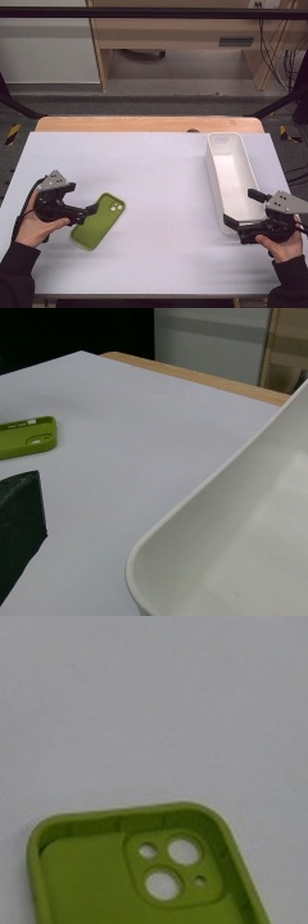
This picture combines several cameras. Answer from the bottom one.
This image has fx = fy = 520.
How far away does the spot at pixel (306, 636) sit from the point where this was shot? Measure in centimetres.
32.7
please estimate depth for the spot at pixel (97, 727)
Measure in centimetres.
24.0
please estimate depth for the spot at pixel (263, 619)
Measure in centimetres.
33.0
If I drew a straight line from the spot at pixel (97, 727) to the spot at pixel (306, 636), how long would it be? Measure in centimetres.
15.3
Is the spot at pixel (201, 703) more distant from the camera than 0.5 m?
No
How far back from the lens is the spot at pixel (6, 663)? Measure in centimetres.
25.7
